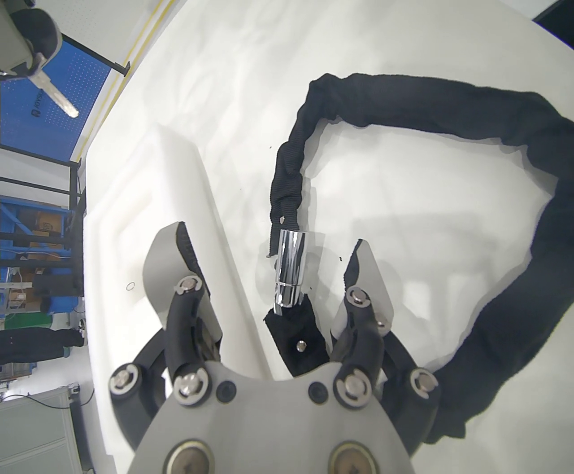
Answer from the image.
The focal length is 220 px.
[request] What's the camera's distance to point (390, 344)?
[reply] 8.2 cm
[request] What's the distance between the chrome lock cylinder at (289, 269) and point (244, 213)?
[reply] 9.0 cm
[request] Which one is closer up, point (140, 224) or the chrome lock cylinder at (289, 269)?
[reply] the chrome lock cylinder at (289, 269)
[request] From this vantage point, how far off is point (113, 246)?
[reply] 27.2 cm
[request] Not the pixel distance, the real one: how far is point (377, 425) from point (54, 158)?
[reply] 403.2 cm
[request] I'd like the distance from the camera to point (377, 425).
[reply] 5.2 cm
